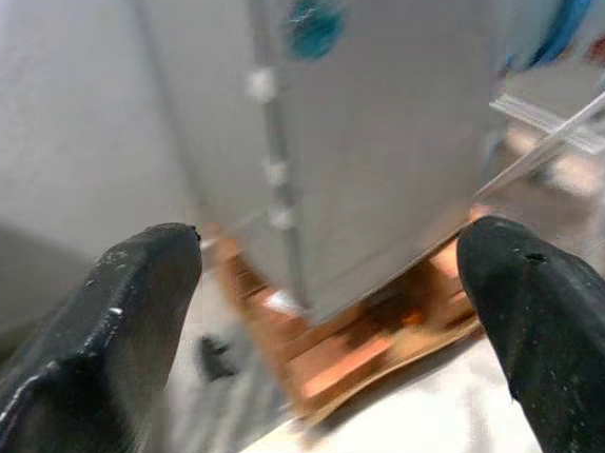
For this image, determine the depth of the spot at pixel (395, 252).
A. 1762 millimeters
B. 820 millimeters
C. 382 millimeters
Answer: B
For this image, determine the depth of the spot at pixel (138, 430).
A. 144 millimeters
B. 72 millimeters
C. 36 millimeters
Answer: B
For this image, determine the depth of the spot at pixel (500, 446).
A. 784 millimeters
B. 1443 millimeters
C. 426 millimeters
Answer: A
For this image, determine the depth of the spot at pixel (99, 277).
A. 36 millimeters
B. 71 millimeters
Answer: B
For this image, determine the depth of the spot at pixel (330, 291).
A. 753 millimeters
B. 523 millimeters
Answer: A
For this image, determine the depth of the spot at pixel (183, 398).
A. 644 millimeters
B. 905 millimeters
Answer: B
